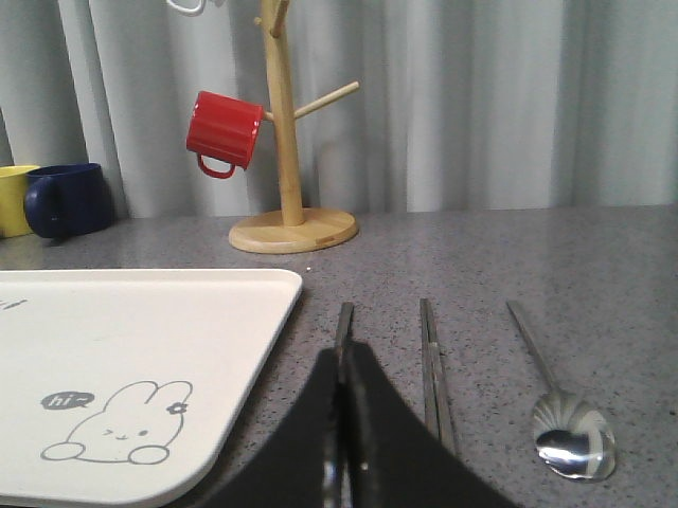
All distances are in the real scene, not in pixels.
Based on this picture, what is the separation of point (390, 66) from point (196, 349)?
0.425 metres

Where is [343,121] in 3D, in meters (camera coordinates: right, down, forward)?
(0.010, -0.150, 0.647)

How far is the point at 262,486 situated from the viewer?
0.216 ft

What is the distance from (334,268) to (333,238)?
0.065 meters

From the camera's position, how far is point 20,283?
49.7 cm

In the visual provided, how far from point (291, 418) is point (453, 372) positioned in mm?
253

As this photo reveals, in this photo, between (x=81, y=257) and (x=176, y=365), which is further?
(x=81, y=257)

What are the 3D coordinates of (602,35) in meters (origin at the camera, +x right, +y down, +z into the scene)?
(0.303, -0.235, 0.598)

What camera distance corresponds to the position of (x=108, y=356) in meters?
0.361

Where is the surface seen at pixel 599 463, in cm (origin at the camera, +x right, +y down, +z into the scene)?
(12.1, 10.1, 24.1)

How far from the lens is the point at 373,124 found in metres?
0.658

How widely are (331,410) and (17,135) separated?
79.0cm

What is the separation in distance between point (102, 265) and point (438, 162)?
1.319 ft

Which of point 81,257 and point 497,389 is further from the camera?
point 81,257

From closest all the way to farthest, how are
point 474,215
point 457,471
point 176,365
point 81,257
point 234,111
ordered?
1. point 457,471
2. point 176,365
3. point 234,111
4. point 81,257
5. point 474,215

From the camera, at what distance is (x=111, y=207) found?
0.712m

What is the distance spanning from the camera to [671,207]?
2.038 ft

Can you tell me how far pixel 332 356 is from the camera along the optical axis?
0.107 m

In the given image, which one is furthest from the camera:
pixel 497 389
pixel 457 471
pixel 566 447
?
pixel 497 389

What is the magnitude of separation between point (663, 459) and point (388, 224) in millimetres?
413

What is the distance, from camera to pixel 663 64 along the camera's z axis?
587 millimetres

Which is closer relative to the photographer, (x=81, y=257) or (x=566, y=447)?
(x=566, y=447)

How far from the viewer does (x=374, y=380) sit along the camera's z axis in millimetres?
95
